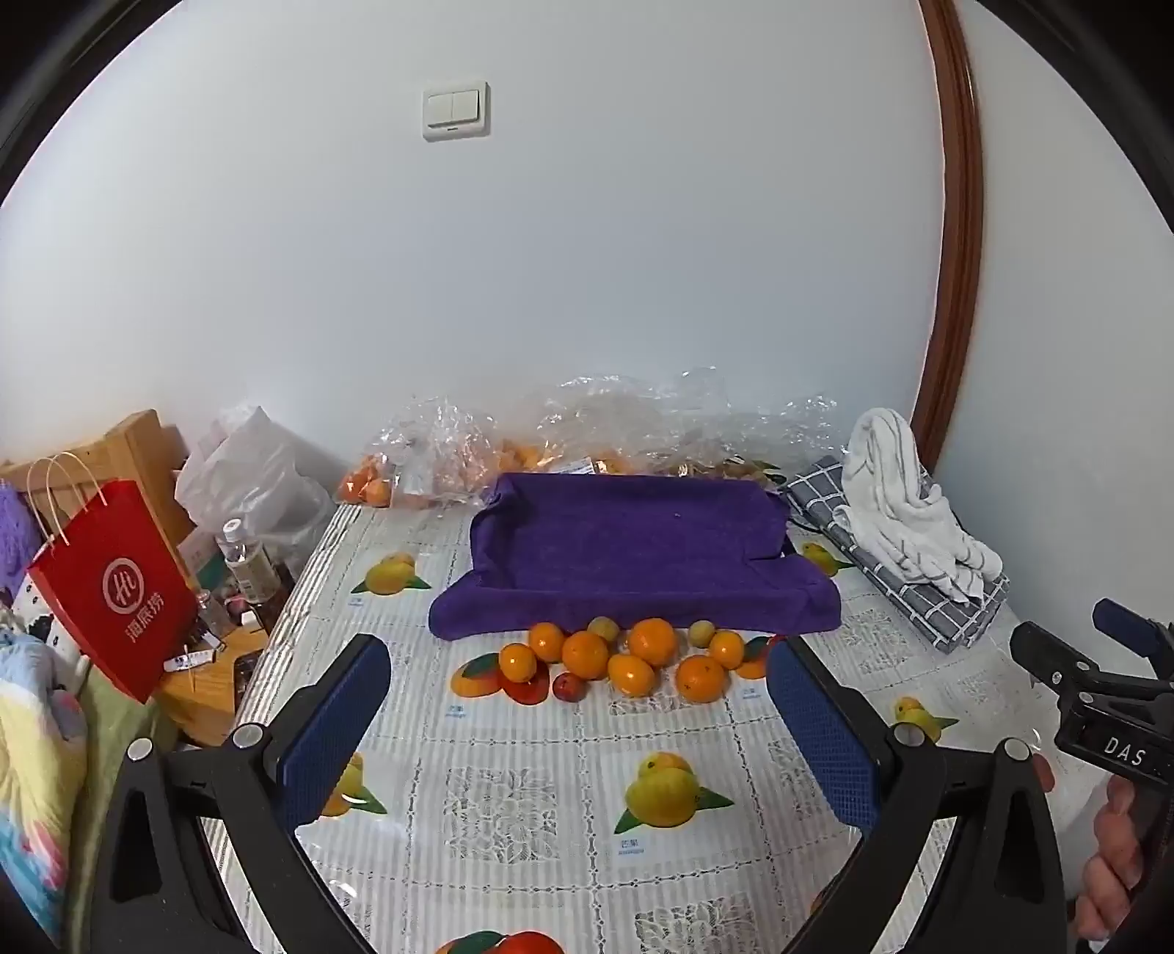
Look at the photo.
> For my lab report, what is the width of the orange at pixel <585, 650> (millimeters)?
The true width of the orange at pixel <585, 650> is 37mm.
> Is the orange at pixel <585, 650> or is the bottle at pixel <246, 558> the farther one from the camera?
For the orange at pixel <585, 650> versus the bottle at pixel <246, 558>, the deeper object is the bottle.
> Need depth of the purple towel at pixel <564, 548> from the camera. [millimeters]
Seen from the camera, the purple towel at pixel <564, 548> lies at a depth of 492mm.
